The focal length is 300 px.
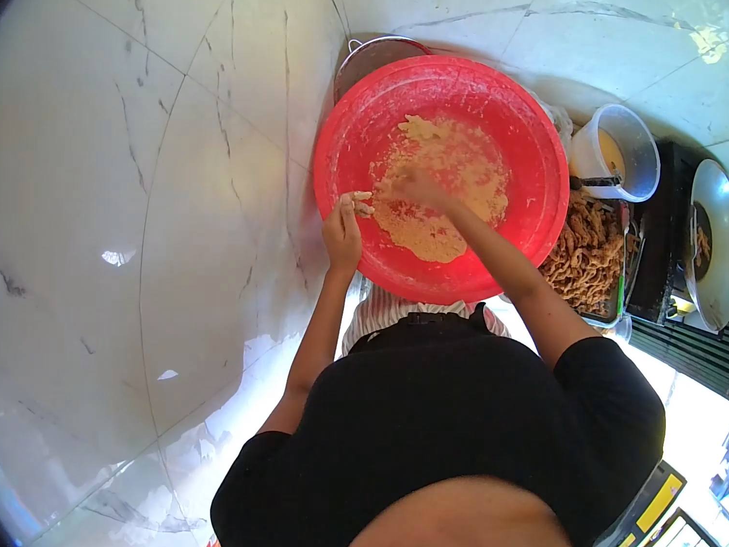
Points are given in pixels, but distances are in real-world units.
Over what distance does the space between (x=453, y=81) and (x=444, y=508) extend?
0.618 meters

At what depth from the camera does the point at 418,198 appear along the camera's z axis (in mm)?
492

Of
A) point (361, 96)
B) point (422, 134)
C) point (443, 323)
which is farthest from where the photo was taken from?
point (422, 134)

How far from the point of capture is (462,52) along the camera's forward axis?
1.424 feet

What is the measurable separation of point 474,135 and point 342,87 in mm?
301

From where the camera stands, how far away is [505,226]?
568 millimetres

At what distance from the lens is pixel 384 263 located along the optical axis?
0.525 meters

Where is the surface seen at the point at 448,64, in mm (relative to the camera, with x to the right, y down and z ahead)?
(144, -371, 421)

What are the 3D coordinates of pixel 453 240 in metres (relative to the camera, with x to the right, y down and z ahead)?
(0.189, -0.069, 0.612)

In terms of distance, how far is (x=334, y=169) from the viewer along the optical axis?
509 millimetres

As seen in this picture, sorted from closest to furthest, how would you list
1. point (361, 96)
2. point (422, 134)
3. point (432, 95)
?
point (361, 96), point (432, 95), point (422, 134)

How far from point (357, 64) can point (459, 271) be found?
0.453 meters

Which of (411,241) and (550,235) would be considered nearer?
(550,235)

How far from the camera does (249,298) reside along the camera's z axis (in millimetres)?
367

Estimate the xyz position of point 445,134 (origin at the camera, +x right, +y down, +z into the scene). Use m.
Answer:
(0.174, -0.303, 0.584)

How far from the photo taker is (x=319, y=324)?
443mm

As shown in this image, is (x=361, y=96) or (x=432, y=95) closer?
(x=361, y=96)

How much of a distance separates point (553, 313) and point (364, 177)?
1.489 feet

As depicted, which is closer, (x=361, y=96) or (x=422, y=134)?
(x=361, y=96)

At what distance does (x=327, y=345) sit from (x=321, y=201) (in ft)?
0.748

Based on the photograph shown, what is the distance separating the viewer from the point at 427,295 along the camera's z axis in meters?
0.480

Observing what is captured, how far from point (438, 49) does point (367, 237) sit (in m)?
0.406

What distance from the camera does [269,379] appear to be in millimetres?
459
